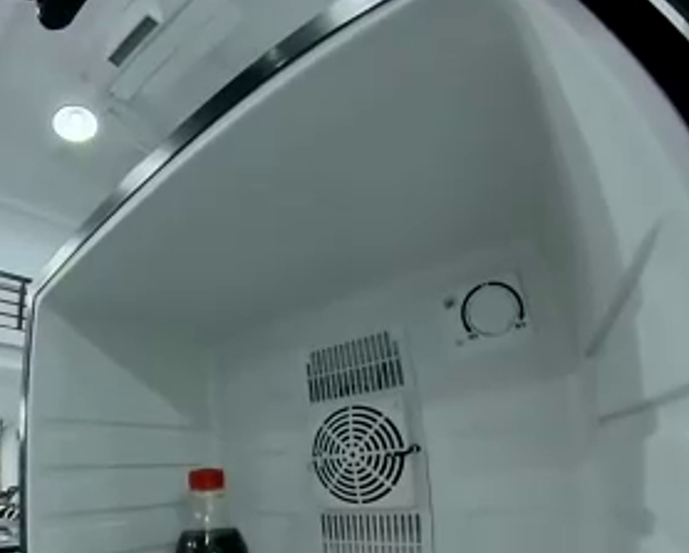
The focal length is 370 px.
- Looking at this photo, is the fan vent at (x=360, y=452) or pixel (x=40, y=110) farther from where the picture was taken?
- Pixel (x=40, y=110).
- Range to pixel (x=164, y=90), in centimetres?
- About 354.0 centimetres.
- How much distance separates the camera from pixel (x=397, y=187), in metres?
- About 0.241 metres.
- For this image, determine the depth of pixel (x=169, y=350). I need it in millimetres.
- About 363 millimetres.
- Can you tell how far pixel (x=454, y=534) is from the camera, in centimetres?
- About 25.4 centimetres.
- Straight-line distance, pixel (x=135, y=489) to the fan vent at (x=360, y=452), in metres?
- About 0.211 metres.
